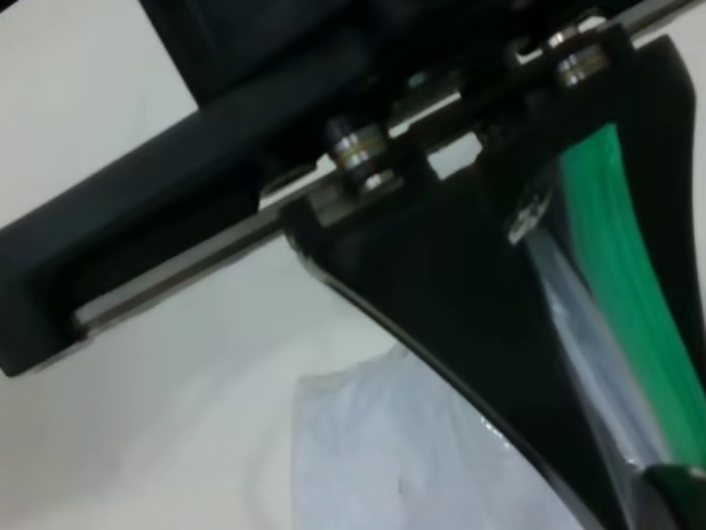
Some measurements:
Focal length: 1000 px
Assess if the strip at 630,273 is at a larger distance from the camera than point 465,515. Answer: No.
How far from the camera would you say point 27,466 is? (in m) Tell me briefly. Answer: Along the camera's viewing axis, point 27,466 is 0.429 metres out.
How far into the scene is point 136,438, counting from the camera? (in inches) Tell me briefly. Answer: From the viewpoint of this photo, point 136,438 is 16.0 inches away.
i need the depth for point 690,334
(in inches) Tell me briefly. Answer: Looking through the camera, point 690,334 is about 5.7 inches away.
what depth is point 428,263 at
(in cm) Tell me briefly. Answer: From the viewpoint of this photo, point 428,263 is 14.1 centimetres away.
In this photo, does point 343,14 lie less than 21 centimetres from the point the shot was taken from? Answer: Yes.
